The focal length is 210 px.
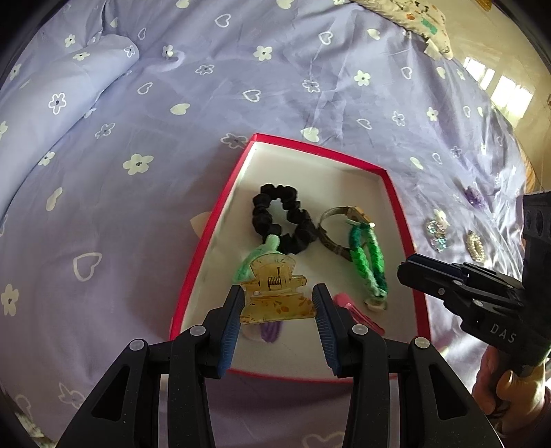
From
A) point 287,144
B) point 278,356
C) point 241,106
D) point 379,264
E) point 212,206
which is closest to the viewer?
point 278,356

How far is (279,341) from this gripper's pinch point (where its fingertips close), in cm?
5.5

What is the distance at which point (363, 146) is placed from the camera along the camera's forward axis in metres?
0.36

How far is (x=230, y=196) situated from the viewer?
226 millimetres

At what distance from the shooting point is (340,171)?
0.31 meters

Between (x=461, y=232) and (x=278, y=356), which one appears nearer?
(x=278, y=356)

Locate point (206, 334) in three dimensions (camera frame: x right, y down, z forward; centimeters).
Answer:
(-3.0, 4.0, 7.6)

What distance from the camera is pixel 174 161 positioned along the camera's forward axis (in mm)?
243

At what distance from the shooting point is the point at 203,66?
351 millimetres

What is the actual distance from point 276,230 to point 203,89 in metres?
0.36

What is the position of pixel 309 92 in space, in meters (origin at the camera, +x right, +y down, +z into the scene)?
(0.067, -0.317, 0.389)

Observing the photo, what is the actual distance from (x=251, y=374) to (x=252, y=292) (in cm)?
6.3

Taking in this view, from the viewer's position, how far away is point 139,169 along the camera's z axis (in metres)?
0.22

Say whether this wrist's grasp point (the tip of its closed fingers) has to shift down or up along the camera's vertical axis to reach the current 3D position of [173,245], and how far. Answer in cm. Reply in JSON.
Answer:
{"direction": "up", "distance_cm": 2.6}

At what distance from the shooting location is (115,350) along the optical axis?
116mm

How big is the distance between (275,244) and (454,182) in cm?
54.3

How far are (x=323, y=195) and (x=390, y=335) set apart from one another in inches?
7.31

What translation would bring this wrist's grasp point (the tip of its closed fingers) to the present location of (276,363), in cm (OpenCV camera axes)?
(-0.2, 6.4, 1.3)

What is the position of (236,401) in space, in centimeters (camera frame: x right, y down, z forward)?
(-3.1, 12.2, 12.0)

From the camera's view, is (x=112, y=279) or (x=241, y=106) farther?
(x=241, y=106)

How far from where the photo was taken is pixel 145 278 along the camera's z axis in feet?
0.52

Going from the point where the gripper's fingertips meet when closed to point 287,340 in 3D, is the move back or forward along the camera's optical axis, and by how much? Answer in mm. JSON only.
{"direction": "forward", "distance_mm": 27}

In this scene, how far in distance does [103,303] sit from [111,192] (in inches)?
5.35

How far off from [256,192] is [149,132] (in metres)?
0.21

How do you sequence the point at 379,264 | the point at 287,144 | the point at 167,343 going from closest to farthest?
the point at 167,343 < the point at 379,264 < the point at 287,144

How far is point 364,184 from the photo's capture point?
11.77 inches

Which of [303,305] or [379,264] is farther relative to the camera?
[379,264]
